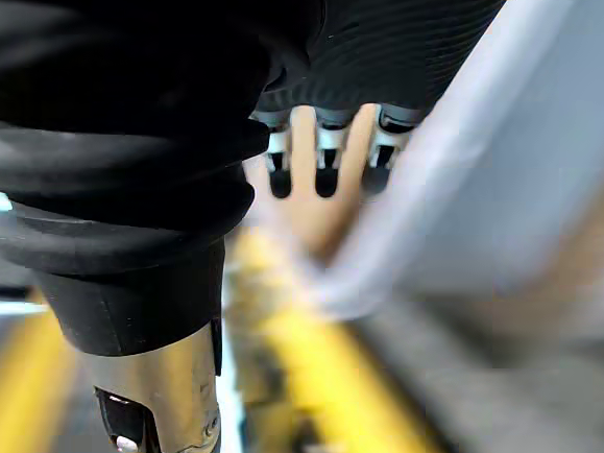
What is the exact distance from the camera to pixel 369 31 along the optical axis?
0.07 m

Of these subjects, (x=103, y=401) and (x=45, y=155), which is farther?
(x=103, y=401)

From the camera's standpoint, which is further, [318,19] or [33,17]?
[318,19]

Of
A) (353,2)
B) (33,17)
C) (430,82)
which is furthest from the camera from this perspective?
(430,82)

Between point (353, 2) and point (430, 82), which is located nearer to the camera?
point (353, 2)

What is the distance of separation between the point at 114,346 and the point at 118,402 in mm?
19

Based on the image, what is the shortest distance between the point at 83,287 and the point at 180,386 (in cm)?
3.7

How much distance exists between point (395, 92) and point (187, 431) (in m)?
0.11

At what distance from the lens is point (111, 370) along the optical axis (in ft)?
0.23

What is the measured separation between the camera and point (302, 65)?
0.06m

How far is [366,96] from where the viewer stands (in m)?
0.09

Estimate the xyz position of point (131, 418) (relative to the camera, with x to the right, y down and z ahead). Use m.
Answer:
(-0.043, 0.048, 0.077)

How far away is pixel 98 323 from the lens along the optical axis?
2.48 inches

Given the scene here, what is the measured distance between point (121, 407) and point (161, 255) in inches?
1.82

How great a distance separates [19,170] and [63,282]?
23mm

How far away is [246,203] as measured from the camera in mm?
73

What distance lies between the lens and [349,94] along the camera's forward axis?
0.290 feet

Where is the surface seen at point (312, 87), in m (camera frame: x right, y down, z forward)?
(0.003, -0.037, 0.085)

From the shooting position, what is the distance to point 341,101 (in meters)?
0.09

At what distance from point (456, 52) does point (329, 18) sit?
33mm

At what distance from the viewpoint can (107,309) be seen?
6.2 cm

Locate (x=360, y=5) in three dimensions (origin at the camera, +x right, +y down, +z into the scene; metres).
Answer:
(0.011, -0.040, 0.059)

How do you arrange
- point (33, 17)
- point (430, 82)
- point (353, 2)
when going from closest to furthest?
point (33, 17)
point (353, 2)
point (430, 82)
